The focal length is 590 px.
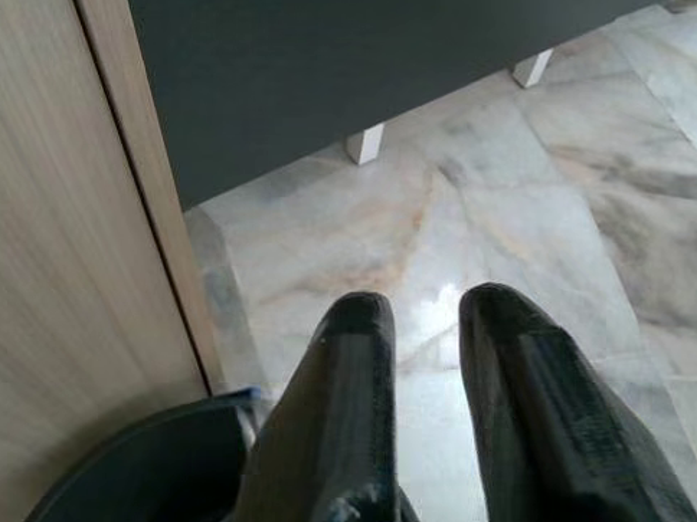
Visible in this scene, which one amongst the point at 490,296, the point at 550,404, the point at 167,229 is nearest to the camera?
the point at 550,404

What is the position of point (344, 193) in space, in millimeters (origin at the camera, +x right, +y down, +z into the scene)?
(-5, -107, 923)

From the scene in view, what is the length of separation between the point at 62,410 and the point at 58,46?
0.286 metres

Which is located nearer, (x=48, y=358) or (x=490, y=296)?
(x=490, y=296)

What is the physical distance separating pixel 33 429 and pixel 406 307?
52.8cm

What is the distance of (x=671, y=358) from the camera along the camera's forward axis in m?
0.844

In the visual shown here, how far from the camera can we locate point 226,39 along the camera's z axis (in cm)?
45.9

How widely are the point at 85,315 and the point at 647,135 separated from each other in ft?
3.473

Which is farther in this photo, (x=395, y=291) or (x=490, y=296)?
(x=395, y=291)

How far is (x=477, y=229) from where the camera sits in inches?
36.15

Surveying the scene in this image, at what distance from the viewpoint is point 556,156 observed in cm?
101.5

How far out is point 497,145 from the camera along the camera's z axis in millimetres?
1009

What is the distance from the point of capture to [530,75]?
3.518 ft

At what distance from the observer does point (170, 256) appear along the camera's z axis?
1.118ft

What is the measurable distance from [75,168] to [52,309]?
0.330ft

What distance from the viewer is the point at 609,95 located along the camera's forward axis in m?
1.114

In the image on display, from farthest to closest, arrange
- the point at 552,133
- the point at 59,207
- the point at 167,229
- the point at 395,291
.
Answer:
the point at 552,133 > the point at 395,291 > the point at 167,229 > the point at 59,207

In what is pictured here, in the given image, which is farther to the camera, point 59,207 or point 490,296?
point 59,207

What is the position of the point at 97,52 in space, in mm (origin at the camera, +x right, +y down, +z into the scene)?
(-90, -75, 216)

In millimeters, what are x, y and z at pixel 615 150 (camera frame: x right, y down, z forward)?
(489, -203, 1042)

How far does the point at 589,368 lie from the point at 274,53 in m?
0.480

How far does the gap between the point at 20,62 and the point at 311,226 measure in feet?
2.257

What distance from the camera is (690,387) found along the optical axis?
0.824 meters
